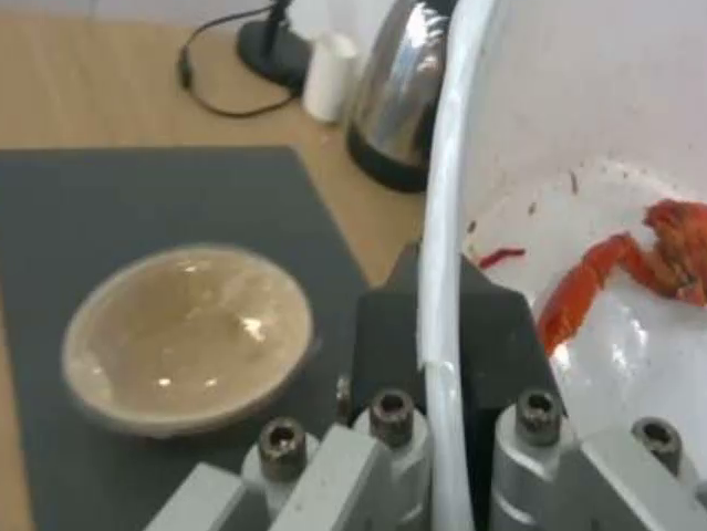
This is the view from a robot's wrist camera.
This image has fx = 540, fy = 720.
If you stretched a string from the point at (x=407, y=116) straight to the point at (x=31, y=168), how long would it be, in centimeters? Roughly 50 centimeters.
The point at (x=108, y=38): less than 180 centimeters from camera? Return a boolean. true
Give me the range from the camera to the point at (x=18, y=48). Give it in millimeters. Maybe 777 millimeters.
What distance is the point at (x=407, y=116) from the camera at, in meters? It's about 0.83 meters away.
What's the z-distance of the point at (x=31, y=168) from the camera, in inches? Around 25 inches.
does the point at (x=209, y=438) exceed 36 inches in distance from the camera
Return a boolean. false
